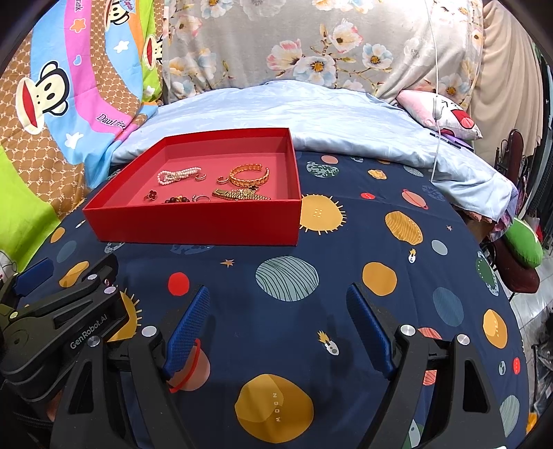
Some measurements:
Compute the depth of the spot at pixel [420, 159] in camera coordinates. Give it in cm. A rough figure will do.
roughly 36 centimetres

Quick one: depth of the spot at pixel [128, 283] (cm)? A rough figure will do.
roughly 16 centimetres

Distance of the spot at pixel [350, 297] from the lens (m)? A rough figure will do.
roughly 0.11 metres

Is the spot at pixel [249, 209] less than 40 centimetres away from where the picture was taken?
yes

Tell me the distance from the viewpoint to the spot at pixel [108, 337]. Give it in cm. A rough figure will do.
roughly 7 centimetres

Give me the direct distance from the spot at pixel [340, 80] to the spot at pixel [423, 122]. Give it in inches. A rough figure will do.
roughly 19 inches

